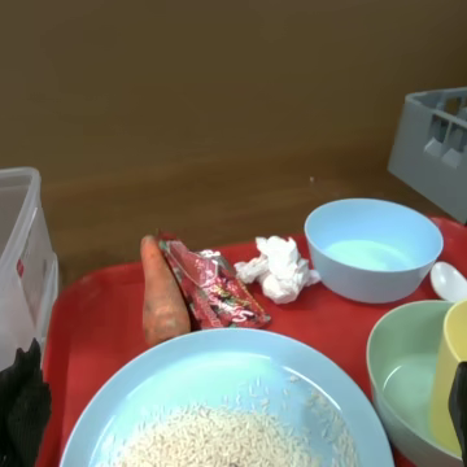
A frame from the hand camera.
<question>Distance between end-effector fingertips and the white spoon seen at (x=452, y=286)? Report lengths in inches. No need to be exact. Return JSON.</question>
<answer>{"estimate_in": 13}</answer>
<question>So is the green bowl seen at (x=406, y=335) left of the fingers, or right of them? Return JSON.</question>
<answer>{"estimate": "right"}</answer>
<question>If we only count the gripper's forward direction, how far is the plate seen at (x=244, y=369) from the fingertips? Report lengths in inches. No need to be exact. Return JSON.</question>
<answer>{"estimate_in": 6}</answer>
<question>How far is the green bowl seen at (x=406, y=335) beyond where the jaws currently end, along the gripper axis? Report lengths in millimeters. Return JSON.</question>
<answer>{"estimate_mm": 167}</answer>
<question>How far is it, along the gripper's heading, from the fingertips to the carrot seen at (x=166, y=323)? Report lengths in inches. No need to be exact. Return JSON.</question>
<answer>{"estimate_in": 7}</answer>
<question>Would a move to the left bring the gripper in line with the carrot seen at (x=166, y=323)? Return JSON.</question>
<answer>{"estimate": true}</answer>
